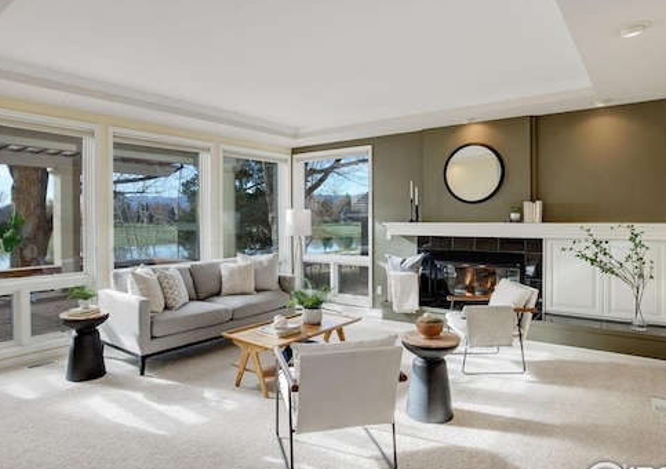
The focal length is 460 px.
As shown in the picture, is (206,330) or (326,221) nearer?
(206,330)

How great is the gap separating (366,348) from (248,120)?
175 inches

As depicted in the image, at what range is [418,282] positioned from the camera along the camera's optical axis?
590 cm

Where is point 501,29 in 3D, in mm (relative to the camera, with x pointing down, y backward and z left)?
(-1446, -3293, -1183)

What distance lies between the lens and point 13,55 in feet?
11.7

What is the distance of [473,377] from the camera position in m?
3.97

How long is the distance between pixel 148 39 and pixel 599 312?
502 centimetres

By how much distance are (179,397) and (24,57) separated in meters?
3.02

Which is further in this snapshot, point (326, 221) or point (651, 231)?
point (326, 221)

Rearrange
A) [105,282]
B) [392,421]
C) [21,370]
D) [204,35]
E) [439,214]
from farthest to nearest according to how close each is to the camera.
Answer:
[439,214] > [105,282] > [21,370] > [204,35] > [392,421]

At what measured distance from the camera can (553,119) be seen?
207 inches

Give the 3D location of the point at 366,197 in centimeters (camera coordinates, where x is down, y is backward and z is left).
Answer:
(-54, -682, -48)

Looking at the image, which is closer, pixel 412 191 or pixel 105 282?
pixel 105 282

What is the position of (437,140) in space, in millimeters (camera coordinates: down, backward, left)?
(-1228, -6018, -1355)

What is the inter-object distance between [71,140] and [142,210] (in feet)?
3.58

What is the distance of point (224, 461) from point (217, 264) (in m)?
3.16

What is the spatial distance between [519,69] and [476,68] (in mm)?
405

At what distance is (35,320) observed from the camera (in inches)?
173

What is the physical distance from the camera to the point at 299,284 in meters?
6.87

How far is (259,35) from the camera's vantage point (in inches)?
130

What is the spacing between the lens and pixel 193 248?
5.96 m

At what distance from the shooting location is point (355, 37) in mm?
3396

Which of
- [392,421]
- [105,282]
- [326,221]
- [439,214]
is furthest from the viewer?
[326,221]
